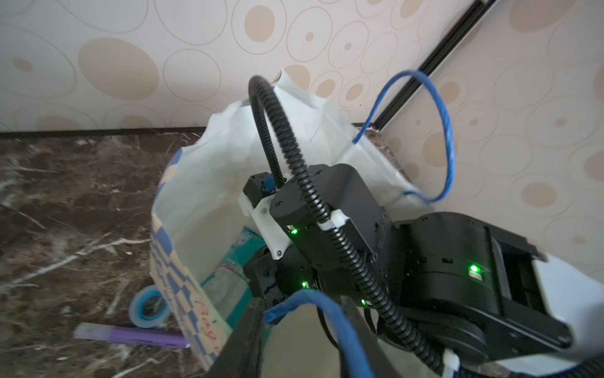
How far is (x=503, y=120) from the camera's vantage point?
21.44 inches

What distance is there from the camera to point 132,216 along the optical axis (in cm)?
34.2

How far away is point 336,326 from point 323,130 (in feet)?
0.714

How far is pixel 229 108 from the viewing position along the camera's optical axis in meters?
0.179

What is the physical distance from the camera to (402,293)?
0.142 metres

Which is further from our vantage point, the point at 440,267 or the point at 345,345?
the point at 440,267

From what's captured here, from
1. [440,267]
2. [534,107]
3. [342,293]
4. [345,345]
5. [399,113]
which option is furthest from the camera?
[399,113]

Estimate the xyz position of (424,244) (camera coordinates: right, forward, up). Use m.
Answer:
(0.088, 0.149, -0.037)

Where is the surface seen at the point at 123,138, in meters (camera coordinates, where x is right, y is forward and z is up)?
(-0.334, 0.399, 0.089)

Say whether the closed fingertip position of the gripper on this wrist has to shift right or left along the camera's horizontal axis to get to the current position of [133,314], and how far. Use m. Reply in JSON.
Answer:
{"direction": "left", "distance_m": 0.222}

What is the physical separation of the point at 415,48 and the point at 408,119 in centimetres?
21.6

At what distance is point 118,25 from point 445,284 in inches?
19.03

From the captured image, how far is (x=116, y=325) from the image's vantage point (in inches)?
10.76

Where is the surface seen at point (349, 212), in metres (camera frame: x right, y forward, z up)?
(0.029, 0.124, -0.013)

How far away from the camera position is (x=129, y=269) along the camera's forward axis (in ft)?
1.011

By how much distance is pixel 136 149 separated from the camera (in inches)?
15.65

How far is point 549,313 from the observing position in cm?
11.5

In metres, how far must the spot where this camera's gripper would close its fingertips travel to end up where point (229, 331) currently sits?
0.062

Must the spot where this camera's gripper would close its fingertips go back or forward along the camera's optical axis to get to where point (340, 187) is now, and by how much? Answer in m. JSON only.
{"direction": "forward", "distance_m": 0.036}

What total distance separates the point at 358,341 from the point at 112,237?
0.395 m

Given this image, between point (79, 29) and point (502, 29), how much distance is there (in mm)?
861

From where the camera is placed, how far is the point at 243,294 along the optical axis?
32.2cm

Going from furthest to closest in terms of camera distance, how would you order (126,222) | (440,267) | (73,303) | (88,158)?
(88,158) → (126,222) → (73,303) → (440,267)

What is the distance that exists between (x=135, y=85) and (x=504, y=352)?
1.823 ft

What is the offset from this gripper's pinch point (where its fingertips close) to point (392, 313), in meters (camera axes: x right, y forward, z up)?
(0.053, 0.024, -0.016)

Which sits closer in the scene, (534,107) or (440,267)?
(440,267)

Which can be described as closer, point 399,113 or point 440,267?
point 440,267
